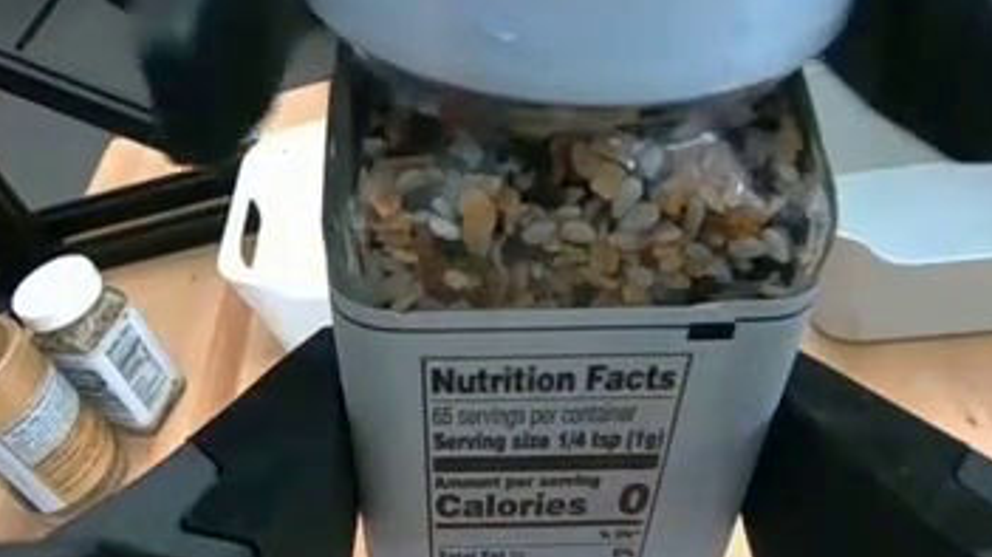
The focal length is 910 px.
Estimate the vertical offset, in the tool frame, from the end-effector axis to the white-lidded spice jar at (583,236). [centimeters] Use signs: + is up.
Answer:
3.0
